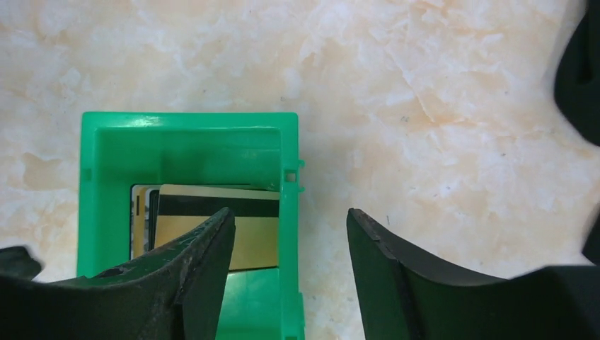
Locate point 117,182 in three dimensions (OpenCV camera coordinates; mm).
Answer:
(-109, 6, 181)

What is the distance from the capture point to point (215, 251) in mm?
112

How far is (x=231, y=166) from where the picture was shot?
0.785ft

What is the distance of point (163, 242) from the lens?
0.593 feet

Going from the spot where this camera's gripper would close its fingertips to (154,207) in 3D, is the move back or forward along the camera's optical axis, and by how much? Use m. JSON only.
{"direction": "forward", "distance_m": 0.042}

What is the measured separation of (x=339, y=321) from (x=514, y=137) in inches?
8.16

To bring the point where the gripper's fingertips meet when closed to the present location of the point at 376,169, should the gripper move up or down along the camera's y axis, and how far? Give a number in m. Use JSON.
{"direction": "up", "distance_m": 0.022}

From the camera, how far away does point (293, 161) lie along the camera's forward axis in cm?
16.6

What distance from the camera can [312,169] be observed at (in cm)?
24.5

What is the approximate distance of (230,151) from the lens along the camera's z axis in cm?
23.4

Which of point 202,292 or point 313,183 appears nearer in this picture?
point 202,292

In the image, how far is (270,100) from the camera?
0.247m

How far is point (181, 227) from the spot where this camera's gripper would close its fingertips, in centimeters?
7.8

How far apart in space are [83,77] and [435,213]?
0.305m

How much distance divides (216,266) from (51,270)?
0.683 ft

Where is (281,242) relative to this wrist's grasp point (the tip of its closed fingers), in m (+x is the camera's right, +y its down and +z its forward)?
(-0.006, 0.018, 0.017)

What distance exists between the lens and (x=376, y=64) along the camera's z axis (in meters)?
0.251

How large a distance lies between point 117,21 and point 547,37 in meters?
0.360

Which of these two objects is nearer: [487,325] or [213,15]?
[487,325]

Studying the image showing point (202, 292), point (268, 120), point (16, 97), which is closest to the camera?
point (202, 292)

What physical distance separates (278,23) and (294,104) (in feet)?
0.226

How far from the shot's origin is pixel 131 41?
247 millimetres

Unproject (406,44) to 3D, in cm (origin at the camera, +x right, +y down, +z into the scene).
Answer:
(8.8, -10.5, 25.3)

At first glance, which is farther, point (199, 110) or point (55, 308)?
point (199, 110)

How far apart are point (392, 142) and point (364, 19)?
0.105 metres

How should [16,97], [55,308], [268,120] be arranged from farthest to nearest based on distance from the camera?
1. [16,97]
2. [268,120]
3. [55,308]

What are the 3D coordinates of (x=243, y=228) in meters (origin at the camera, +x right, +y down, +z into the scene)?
(-0.038, 0.038, 0.207)
